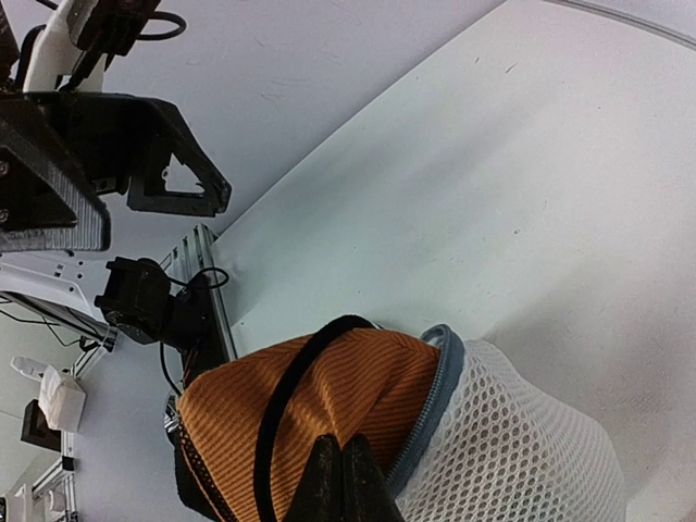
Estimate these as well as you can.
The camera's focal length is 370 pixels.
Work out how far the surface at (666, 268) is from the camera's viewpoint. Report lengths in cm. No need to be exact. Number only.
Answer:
22
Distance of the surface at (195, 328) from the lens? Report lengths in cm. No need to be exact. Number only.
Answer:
46
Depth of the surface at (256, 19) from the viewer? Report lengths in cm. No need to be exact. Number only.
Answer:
44
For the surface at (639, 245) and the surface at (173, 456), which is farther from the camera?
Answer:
surface at (173, 456)
